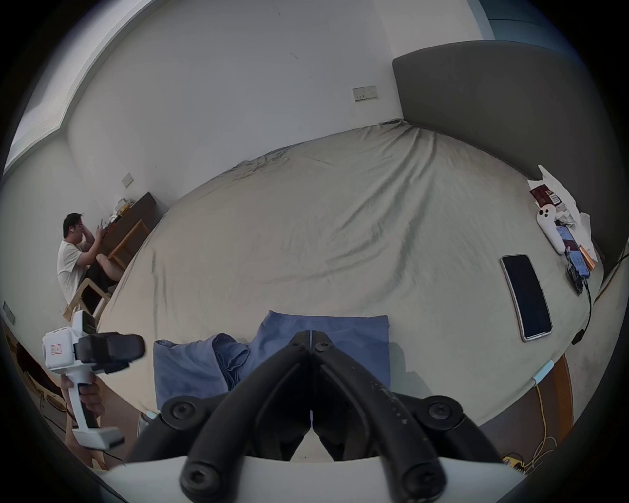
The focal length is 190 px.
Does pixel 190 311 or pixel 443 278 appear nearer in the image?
pixel 443 278

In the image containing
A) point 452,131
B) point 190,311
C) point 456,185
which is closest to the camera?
point 190,311

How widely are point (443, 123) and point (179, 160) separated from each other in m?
1.828

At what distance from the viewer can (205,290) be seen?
1.261ft

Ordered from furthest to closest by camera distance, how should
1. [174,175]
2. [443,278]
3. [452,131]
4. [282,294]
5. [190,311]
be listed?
[174,175], [452,131], [190,311], [282,294], [443,278]

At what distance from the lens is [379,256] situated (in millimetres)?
315

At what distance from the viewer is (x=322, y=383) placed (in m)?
0.071

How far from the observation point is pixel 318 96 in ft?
3.169

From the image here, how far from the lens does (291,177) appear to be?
70.6cm

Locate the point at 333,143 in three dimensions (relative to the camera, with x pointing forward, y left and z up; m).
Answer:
(0.940, -0.108, 0.618)

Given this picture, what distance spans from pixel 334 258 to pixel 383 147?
638mm

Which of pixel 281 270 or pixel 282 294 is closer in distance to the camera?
pixel 282 294

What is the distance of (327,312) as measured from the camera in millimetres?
273

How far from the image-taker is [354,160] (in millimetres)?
664

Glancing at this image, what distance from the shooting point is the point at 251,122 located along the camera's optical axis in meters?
1.046

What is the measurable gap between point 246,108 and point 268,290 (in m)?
1.289

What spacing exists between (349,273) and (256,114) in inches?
50.87

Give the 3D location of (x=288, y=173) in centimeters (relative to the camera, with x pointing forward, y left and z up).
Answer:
(76.1, 11.6, 34.4)

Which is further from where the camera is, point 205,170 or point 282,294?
point 205,170

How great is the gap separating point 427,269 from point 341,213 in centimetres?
23.8

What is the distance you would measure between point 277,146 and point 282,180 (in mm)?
691

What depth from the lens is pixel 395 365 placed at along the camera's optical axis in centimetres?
19.1

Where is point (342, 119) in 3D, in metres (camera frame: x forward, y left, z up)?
(1.085, -0.195, 0.935)
